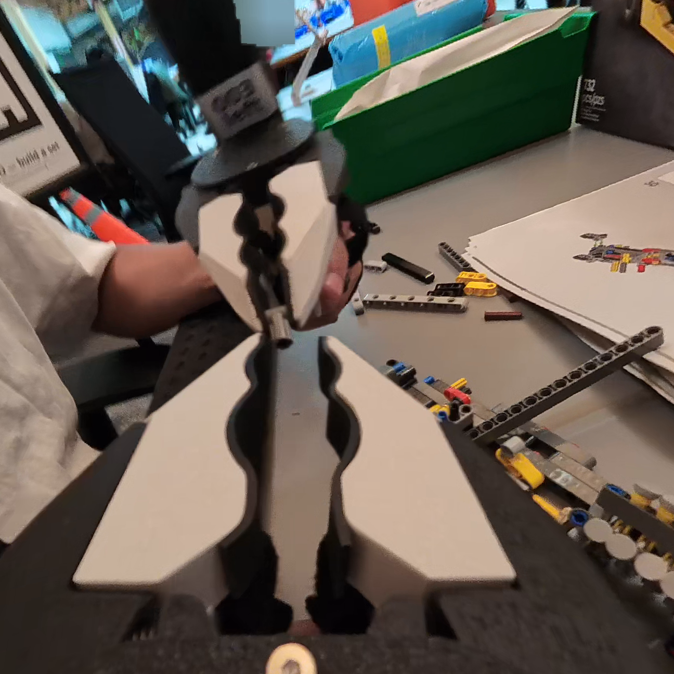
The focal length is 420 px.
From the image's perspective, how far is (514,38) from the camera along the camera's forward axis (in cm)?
49.1

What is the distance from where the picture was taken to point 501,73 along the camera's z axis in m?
0.485

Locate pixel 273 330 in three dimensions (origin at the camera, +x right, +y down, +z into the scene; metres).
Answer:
(-0.024, 0.000, 0.153)

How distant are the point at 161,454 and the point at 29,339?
12.64 inches

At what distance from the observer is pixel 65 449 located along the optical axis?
305 millimetres

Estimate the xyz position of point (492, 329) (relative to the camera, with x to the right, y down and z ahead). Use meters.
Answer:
(0.105, 0.000, 0.301)

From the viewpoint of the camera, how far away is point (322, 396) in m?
0.297

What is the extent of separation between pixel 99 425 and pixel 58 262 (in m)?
0.197

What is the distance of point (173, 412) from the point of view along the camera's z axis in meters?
0.093

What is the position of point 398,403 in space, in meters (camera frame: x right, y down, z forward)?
(0.014, 0.017, 0.101)

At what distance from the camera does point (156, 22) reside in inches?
7.83

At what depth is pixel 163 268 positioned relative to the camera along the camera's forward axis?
1.339ft

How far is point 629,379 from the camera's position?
0.238 meters

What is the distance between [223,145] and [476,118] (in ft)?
1.161

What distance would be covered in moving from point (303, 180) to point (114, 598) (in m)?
0.187

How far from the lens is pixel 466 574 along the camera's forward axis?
6.2 centimetres
